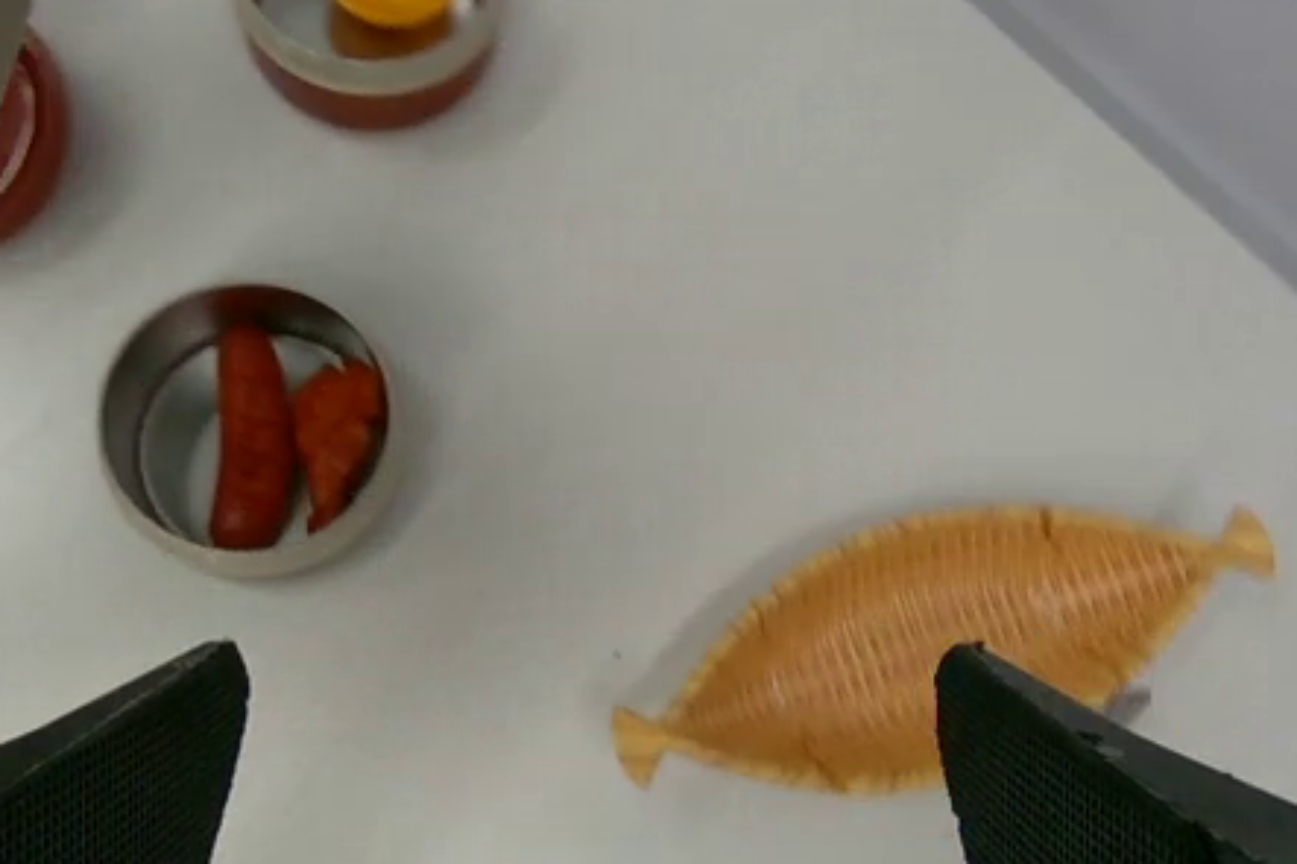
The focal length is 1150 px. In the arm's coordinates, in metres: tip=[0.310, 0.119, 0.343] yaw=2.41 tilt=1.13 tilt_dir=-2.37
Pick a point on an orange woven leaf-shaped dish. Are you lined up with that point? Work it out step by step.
Orange woven leaf-shaped dish: pixel (809, 698)
Where the gripper would land if it went straight down: (467, 754)
Offset right in the image ~ 0.141 m
Offset up in the image ~ 0.024 m
Image right, in the arm's axes = (cos(yaw), sin(yaw)) = (cos(2.41), sin(2.41)) = (-0.744, 0.668)
Image up, in the arm's axes = (-sin(yaw), cos(yaw)) = (-0.668, -0.744)
Move = offset right * image right + offset up * image up = 0.141 * (-0.744, 0.668) + 0.024 * (-0.668, -0.744) = (-0.121, 0.076) m
Target = tip + move = (0.310, 0.119) + (-0.121, 0.076) = (0.189, 0.195) m
Distance to move = sqrt((-0.121)**2 + 0.076**2) = 0.143 m
Lined up (within 0.02 m)? 0.143 >= 0.02, so no
